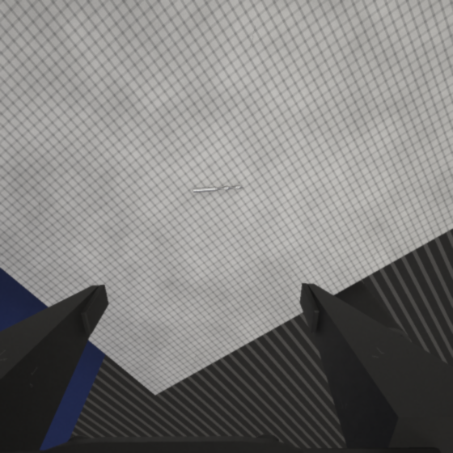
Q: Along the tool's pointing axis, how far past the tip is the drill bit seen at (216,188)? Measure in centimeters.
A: 22.4 centimeters
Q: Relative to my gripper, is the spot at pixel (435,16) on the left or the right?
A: right
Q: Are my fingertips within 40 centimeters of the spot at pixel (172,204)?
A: yep
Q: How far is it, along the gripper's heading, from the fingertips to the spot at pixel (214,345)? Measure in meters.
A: 0.226 meters
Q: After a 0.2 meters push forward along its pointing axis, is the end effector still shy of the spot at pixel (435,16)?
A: yep
